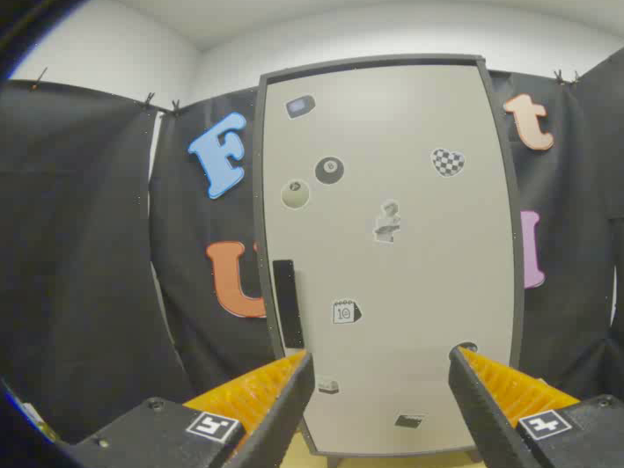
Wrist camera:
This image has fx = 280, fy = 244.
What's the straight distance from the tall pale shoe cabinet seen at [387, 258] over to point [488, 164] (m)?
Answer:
0.232
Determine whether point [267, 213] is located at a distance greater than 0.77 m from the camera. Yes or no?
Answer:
no
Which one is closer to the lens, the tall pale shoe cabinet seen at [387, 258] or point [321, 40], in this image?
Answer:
tall pale shoe cabinet seen at [387, 258]
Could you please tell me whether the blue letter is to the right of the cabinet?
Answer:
No, the blue letter is to the left of the cabinet.
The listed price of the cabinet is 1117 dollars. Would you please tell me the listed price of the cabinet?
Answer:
1117 dollars.
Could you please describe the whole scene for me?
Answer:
A tall, pale cabinet with a grey frame and a dark vertical handle stands in front of black sheeting, with several stickers on its front. Large colourful letters are fixed to the sheeting on both sides. Two gripper fingers with orange ribbed pads reach in from the bottom of the view.
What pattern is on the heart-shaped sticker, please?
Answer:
A black and white checkered pattern.
